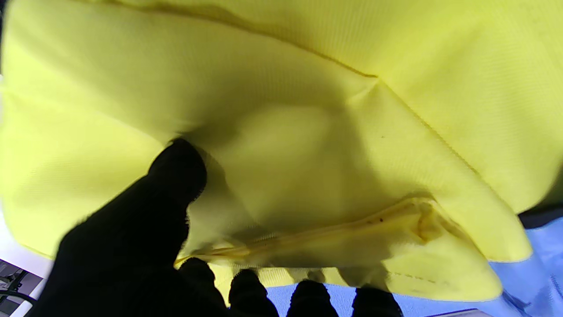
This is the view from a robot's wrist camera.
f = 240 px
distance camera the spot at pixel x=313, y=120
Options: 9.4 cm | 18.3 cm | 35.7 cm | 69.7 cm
9.4 cm
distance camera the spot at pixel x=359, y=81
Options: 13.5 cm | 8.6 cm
8.6 cm
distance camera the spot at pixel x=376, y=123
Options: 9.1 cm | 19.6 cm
9.1 cm
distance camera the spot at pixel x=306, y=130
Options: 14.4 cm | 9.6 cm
9.6 cm
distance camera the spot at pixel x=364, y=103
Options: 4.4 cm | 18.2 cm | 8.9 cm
8.9 cm
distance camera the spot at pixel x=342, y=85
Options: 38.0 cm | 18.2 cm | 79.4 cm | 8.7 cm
8.7 cm
